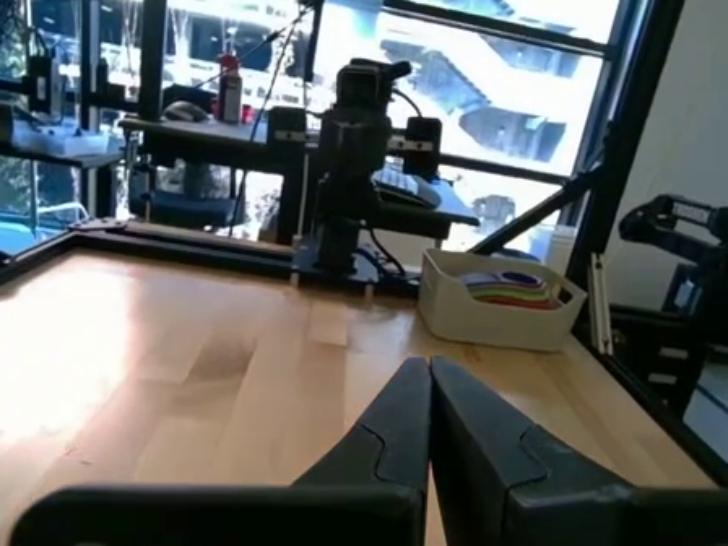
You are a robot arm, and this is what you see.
Query: which one is more distant pixel (506,65) or pixel (135,148)
Options: pixel (135,148) | pixel (506,65)
Result: pixel (506,65)
Query: Calculate the distance from pixel (135,148) to pixel (589,390).
Options: 1.0 m | 0.7 m | 0.5 m | 1.5 m
Result: 1.0 m
Query: Am I right that pixel (589,390) is closer to the camera than pixel (33,218), or not?
Options: Yes | No
Result: Yes
Query: Give the range difference of pixel (23,134) relative to pixel (537,299).
Options: 1.2 m | 0.5 m
Result: 1.2 m
